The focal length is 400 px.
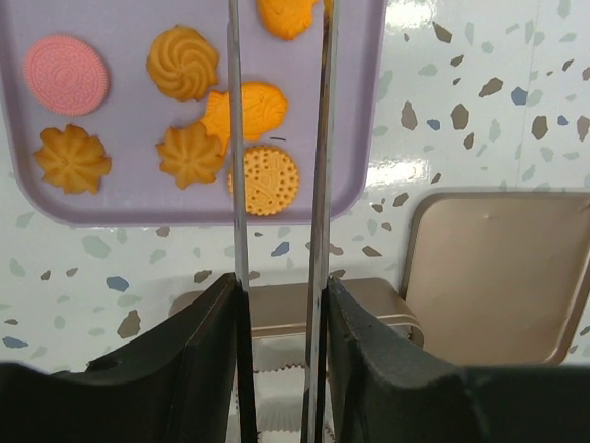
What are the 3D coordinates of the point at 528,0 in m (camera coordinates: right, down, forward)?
(0.161, -0.152, 0.266)

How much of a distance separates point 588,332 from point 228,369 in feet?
1.40

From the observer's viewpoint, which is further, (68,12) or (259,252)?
(259,252)

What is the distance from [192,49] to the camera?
22.9cm

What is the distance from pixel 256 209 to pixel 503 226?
209 mm

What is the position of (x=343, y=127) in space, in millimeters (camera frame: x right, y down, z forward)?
(33, -64, 271)

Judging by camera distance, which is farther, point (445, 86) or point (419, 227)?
point (419, 227)

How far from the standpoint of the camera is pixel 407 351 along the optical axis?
0.261 feet

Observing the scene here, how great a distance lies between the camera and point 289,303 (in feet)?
0.95

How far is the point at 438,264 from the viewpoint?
0.33 metres

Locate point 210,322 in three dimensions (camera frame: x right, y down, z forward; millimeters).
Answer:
(-21, 25, 98)

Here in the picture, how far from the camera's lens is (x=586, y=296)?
0.37 meters

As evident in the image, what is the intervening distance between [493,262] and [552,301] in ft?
0.29

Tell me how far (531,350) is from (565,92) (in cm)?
24.5

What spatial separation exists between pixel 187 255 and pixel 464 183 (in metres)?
0.22

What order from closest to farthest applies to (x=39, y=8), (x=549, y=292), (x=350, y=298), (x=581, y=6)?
(x=350, y=298), (x=39, y=8), (x=581, y=6), (x=549, y=292)

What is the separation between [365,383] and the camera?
2.37 inches

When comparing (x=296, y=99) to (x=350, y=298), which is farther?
(x=296, y=99)

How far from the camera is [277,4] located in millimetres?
222

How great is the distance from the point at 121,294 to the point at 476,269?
0.29m

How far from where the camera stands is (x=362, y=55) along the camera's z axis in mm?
257

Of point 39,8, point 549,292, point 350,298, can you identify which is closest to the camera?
point 350,298

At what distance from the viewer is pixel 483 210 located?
1.050 feet
